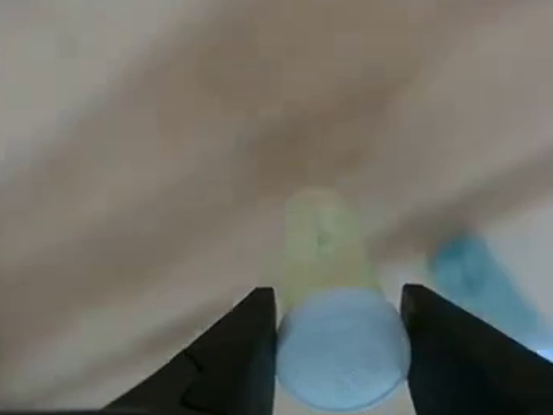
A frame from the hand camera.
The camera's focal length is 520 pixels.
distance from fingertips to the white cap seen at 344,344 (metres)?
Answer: Approximately 0.017 m.
